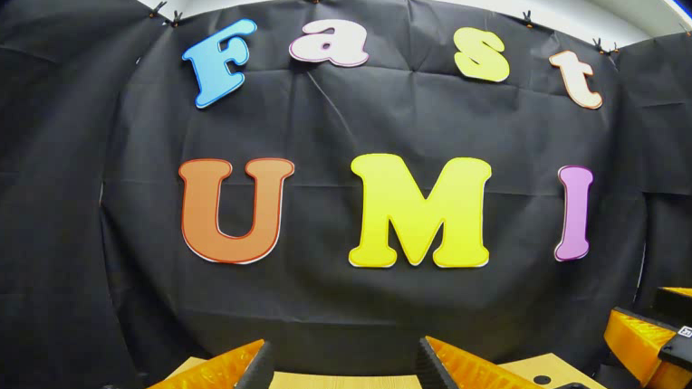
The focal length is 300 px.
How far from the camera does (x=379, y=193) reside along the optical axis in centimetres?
65.2

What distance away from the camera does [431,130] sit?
67.2 centimetres

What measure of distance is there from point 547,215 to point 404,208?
1.416 ft

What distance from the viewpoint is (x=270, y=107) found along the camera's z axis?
68.7 cm

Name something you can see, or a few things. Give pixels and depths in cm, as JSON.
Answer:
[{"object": "black cloth wall", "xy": [361, 294], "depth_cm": 63.5}]

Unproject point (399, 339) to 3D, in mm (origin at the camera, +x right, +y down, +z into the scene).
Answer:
(135, 407, 626)

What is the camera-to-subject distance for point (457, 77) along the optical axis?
689mm

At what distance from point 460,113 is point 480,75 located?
0.17 m

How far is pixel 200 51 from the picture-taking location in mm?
695

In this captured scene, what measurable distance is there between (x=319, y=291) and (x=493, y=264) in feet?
1.44

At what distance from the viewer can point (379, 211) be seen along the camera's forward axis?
25.61 inches

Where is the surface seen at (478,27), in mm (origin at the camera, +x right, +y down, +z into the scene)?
(413, -624, 709)

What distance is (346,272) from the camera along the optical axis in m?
0.64

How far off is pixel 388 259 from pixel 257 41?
763mm

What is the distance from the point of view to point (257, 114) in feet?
2.25
